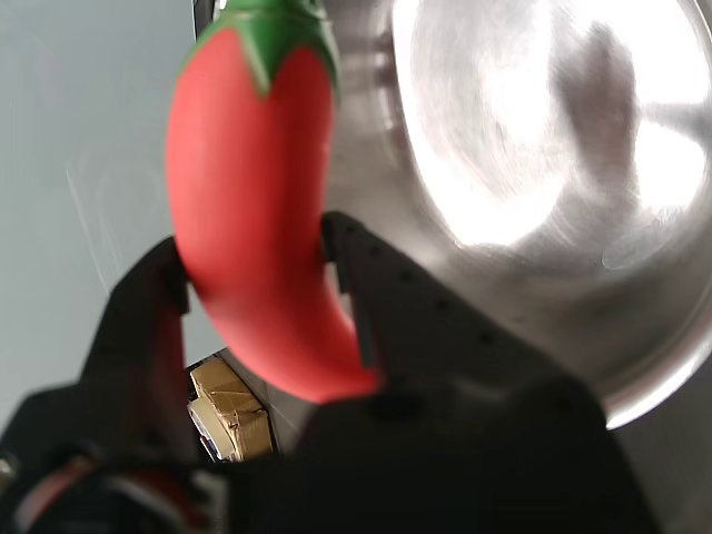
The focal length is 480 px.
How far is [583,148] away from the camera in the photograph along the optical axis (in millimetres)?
180

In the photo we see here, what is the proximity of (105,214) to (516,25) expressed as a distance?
0.35 metres

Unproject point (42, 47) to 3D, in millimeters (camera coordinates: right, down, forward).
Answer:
(-236, -174, 273)

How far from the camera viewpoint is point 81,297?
390mm

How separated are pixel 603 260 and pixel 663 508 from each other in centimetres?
17.8

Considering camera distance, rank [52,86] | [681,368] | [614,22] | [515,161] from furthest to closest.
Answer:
[52,86] > [515,161] > [614,22] > [681,368]

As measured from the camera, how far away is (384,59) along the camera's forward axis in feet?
0.74

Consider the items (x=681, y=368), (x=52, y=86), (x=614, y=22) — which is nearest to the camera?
(x=681, y=368)

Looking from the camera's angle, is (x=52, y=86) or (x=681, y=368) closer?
(x=681, y=368)

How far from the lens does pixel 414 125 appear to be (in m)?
0.24

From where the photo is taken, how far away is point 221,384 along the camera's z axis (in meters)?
0.66

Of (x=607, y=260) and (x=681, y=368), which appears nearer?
(x=681, y=368)

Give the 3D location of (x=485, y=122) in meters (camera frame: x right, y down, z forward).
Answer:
(0.067, -0.070, 0.212)

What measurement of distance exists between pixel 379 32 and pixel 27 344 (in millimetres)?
400

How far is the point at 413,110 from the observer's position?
0.23 meters

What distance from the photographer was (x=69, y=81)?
301 millimetres

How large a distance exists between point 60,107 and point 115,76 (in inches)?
2.06

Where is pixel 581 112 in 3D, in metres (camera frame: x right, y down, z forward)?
(0.100, -0.067, 0.174)

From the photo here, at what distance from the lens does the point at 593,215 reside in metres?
0.19

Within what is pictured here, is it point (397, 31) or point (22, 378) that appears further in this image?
point (22, 378)

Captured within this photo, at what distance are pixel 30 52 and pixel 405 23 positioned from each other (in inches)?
11.16

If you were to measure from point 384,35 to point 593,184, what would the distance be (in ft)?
0.41

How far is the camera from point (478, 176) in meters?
0.23
